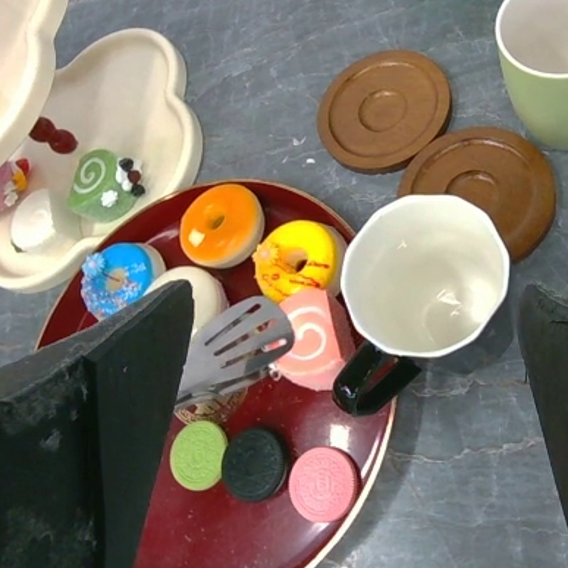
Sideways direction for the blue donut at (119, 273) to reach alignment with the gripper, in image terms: right.
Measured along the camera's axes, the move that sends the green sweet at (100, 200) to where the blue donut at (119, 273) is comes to 32 mm right, 59 mm down and 37 mm back.
